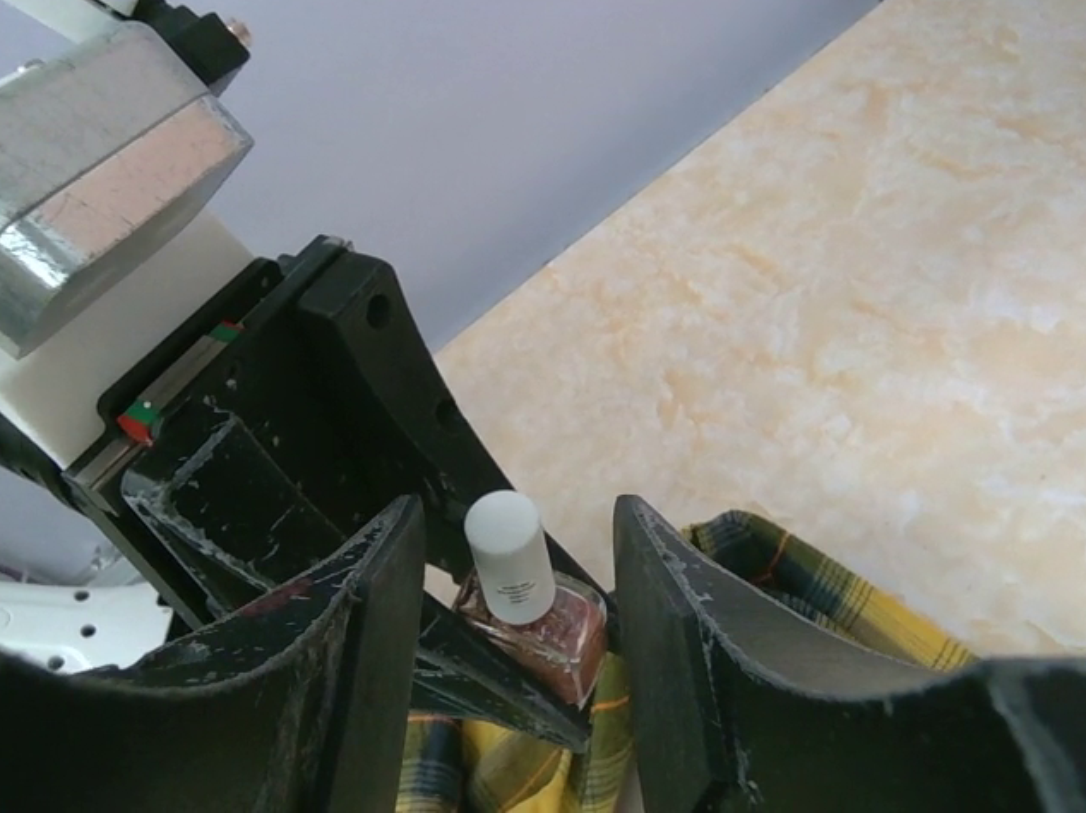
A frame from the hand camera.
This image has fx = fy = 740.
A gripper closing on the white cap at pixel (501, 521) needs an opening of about 0.6 inches.
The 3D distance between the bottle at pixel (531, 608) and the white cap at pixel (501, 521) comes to 1.0 inches.
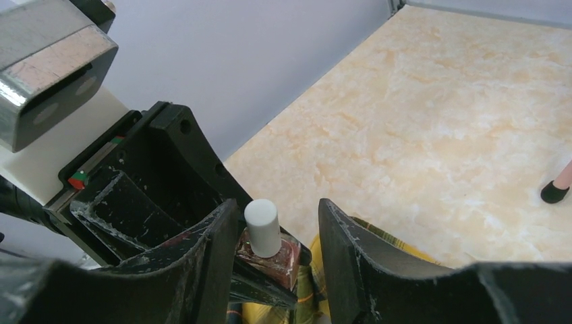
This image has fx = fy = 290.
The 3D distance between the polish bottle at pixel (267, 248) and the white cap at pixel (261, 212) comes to 0.9 inches.
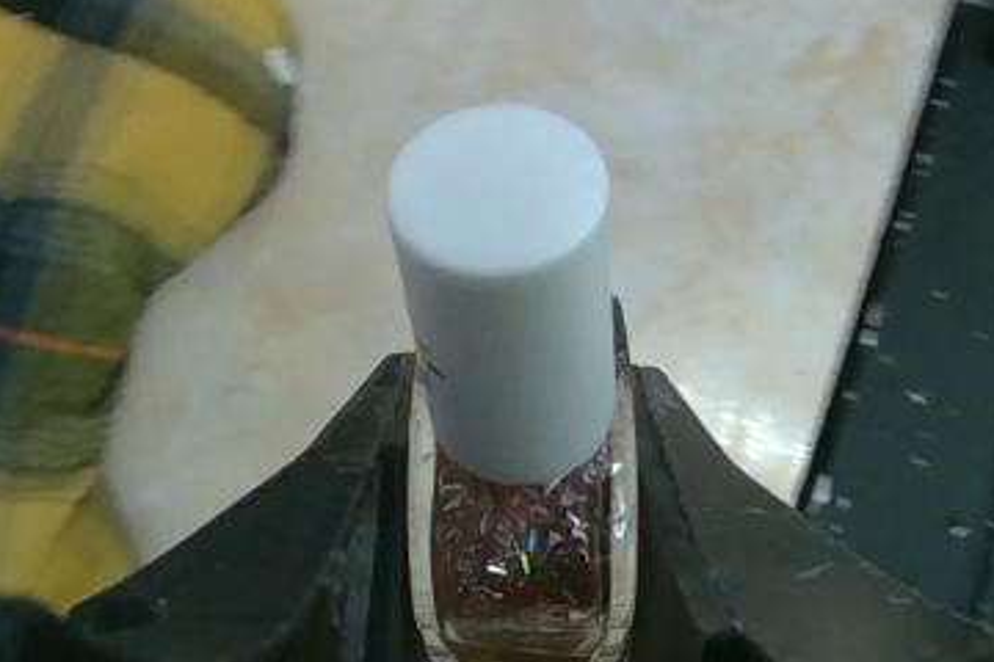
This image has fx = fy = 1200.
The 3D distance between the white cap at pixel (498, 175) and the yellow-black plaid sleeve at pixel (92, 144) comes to 10.5 inches.
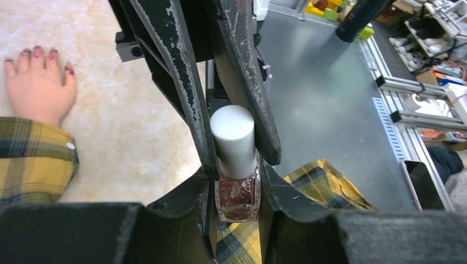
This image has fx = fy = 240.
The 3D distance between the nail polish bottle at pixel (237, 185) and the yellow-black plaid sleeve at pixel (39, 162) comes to 12.4 inches.
